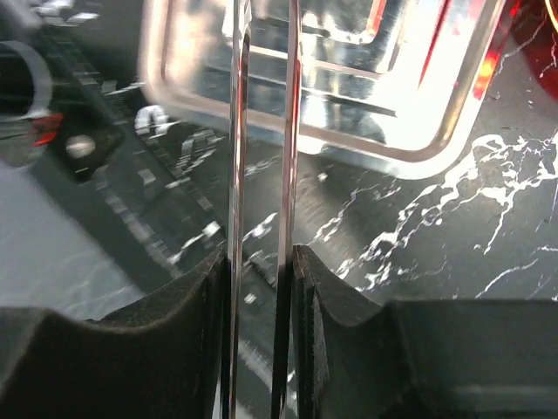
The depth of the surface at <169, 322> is 6.5 cm.
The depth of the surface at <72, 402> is 3.6 cm.
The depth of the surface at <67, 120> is 31.9 cm.
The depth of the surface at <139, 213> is 33.0 cm.
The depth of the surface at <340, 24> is 25.1 cm.
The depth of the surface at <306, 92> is 26.7 cm.
